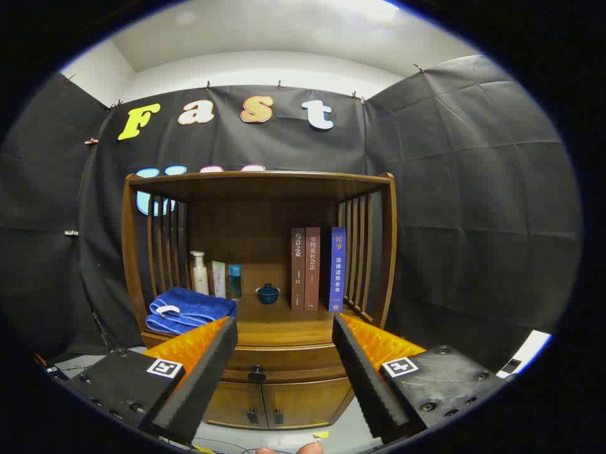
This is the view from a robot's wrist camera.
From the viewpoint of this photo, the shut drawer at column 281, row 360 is 0.333 metres away.
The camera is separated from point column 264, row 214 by 0.694 metres.
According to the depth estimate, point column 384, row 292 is 0.389 metres from the camera.
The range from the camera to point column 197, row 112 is 1.010 metres.
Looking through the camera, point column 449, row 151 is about 0.724 metres away.
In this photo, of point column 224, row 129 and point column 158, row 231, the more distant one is point column 224, row 129.
